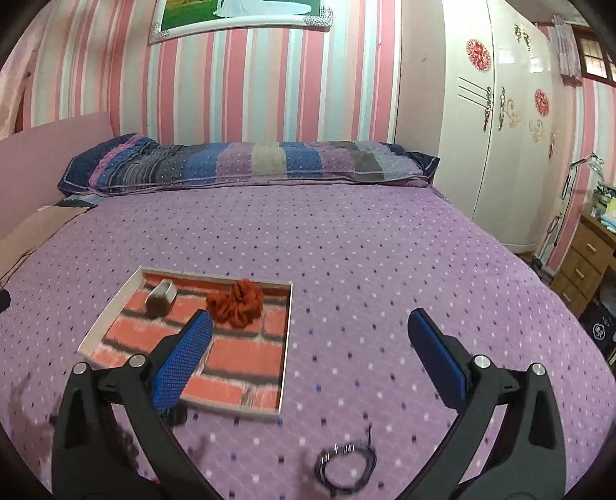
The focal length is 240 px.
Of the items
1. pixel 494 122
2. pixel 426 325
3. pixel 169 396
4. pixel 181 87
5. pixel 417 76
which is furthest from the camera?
pixel 181 87

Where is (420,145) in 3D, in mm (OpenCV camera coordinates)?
(700, -613, 1262)

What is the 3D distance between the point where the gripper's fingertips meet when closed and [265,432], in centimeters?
20.9

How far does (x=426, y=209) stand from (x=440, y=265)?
44.8 cm

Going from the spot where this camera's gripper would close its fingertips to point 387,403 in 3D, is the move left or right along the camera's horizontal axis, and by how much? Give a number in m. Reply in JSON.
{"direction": "right", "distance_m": 0.105}

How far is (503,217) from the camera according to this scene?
4.278 feet

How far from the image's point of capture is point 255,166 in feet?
3.391

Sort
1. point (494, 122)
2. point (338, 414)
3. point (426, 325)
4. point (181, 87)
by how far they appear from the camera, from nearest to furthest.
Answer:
point (426, 325) → point (338, 414) → point (494, 122) → point (181, 87)

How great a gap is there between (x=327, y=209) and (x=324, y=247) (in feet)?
0.897

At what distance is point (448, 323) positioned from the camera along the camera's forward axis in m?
0.367

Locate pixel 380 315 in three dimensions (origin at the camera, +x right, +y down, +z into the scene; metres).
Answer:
(0.130, 0.126, 0.396)

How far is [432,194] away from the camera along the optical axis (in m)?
1.077

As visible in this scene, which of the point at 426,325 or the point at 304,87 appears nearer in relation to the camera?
the point at 426,325

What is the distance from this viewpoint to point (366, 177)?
1119 mm

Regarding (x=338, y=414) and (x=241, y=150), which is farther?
(x=241, y=150)

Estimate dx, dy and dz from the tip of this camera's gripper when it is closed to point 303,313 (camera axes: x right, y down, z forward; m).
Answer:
(-0.007, 0.082, 0.273)

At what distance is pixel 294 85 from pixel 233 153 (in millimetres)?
771

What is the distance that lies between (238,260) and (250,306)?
0.621 ft

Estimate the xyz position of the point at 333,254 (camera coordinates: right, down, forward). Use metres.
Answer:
(0.065, 0.022, 0.569)

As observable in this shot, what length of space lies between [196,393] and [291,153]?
1.058 metres

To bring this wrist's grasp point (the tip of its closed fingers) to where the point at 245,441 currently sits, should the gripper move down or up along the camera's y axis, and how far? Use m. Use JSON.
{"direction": "down", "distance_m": 0.191}

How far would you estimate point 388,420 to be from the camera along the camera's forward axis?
22.5 centimetres

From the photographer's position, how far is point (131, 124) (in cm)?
131.5

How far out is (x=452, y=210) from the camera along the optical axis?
2.971 feet

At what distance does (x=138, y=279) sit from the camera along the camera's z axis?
40.7cm

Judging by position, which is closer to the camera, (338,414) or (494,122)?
(338,414)

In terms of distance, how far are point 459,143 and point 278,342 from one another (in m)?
1.363
